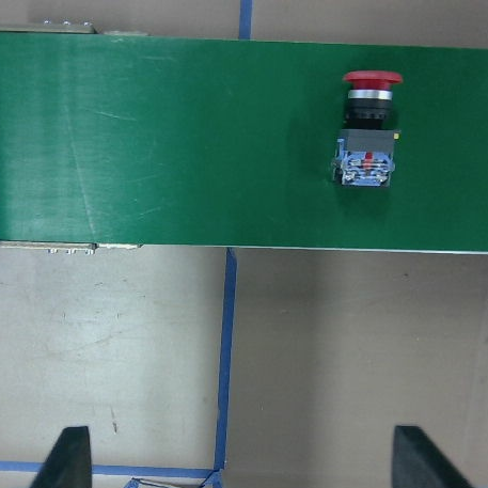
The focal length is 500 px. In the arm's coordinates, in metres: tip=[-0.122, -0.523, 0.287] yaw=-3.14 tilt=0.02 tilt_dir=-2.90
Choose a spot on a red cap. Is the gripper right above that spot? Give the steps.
Red cap: pixel (362, 79)
Where the gripper would land: (218, 286)
Gap right in the picture ≈ 0.100 m
Gap up in the picture ≈ 0.159 m
Picture right, in the arm's axes = (cos(yaw), sin(yaw)) = (cos(-3.14), sin(-3.14)) = (-1.000, -0.002)
Picture up, in the arm's axes = (-sin(yaw), cos(yaw)) = (0.002, -1.000)
Move = gap right × picture right + gap up × picture up = 0.100 × (-1.000, -0.002) + 0.159 × (0.002, -1.000) = (-0.100, -0.159) m
Target = tip + move = (-0.122, -0.523) + (-0.100, -0.159) = (-0.222, -0.682) m
Length of the move = √((-0.100)² + (-0.159)²) = 0.188 m
Lined up (within 0.02 m)? 0.188 ≥ 0.02, so no
